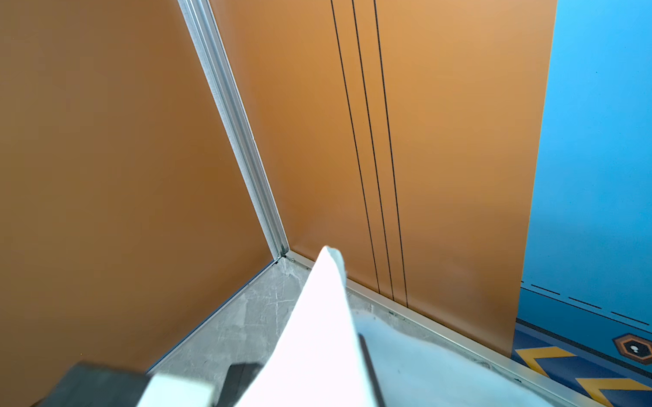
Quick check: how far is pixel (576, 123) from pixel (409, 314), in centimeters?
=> around 45.3 centimeters
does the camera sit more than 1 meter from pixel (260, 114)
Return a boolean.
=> false
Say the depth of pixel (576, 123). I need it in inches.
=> around 11.1 inches
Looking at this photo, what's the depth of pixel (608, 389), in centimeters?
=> around 41.1 centimeters
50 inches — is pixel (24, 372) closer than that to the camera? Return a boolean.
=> true
